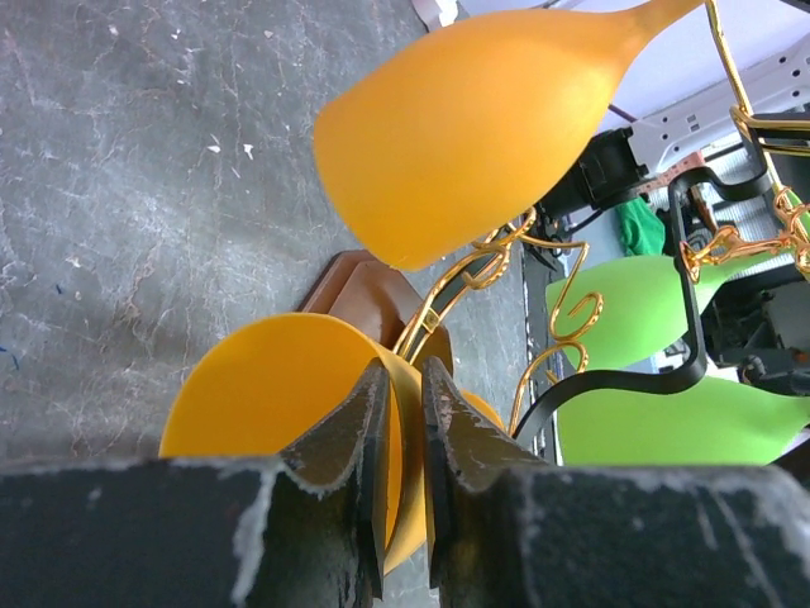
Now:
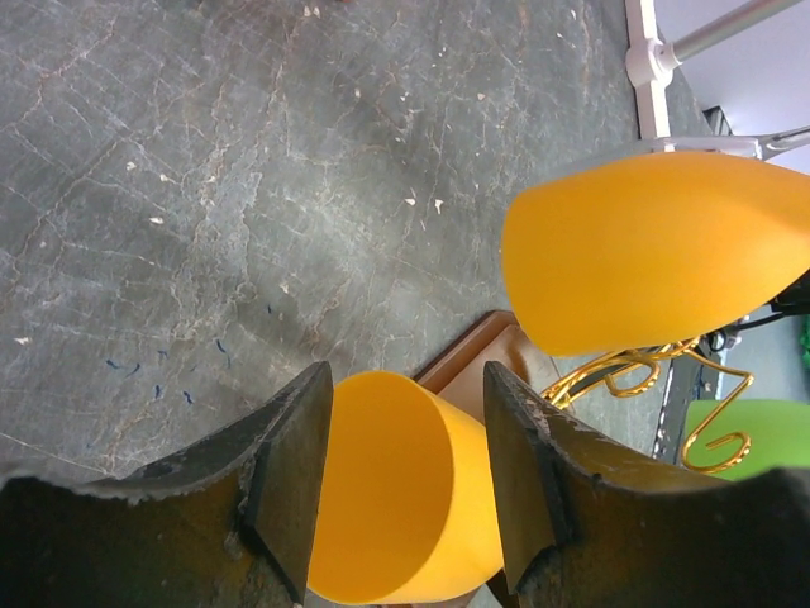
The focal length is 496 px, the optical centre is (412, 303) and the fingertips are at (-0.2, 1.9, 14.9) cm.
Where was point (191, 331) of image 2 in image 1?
out of view
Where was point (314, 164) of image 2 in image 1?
[76, 113]
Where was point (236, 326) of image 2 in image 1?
[14, 317]
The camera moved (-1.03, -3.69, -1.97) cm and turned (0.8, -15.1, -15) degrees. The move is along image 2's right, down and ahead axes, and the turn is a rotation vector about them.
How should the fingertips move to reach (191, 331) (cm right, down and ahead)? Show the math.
Match in image 1: out of view, so can't triangulate
Depth by eye: about 23.2 cm
Right of the camera = (x - centre x) * depth / focal length = (191 - 412) * 23.2 / 496 = -10.3 cm
Down from the camera = (y - centre y) * depth / focal length = (331 - 303) * 23.2 / 496 = 1.3 cm
Offset = (right, down, depth) - fingertips = (-10.3, 1.3, 23.2) - (-0.2, 1.9, 14.9) = (-10.1, -0.6, 8.3) cm
Would the fingertips close on that exact spot? no
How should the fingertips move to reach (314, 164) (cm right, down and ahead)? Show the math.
Match in image 1: (76, 113)
Lens distortion: small
With the camera's turn undone = (76, 113) rotated by (-0.8, 15.1, 15) degrees = (291, 87)
Shift in y = 87 - 164 = -77 px
Pixels from centre = 87 - 303 = -216 px
Depth = (focal length * move down - pixels from centre * move ahead) / shift = (496 * (-3.69) - (-216) * (-1.97)) / (-77) = (-1830.24 - 425.52) / (-77) = -2255.76 / (-77) = 29.3 cm
Right of the camera = (x - centre x) * depth / focal length = (314 - 412) * 29.3 / 496 = -5.8 cm
Down from the camera = (y - centre y) * depth / focal length = (164 - 303) * 29.3 / 496 = -8.2 cm
Offset = (right, down, depth) - fingertips = (-5.8, -8.2, 29.3) - (-0.2, 1.9, 14.9) = (-5.6, -10.1, 14.4) cm
Would the fingertips close on that exact spot? no
